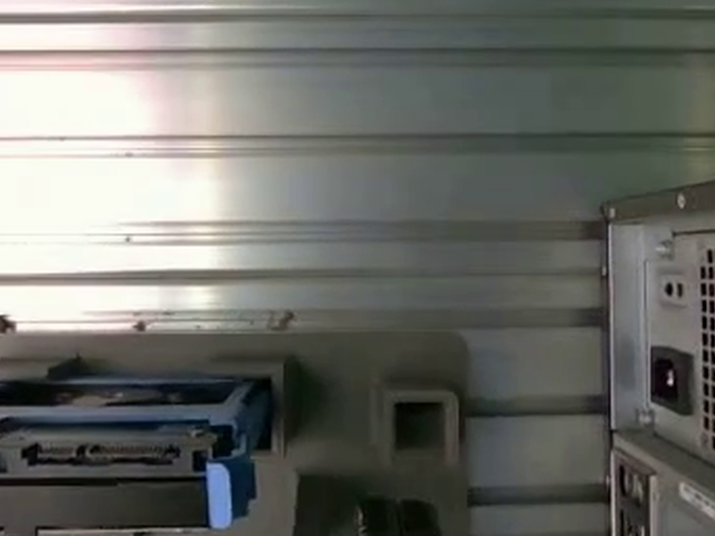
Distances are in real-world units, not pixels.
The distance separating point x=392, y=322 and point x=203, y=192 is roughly 10.4 cm.
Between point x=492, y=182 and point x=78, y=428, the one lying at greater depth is point x=492, y=182.
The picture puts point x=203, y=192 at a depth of 37.2 cm.
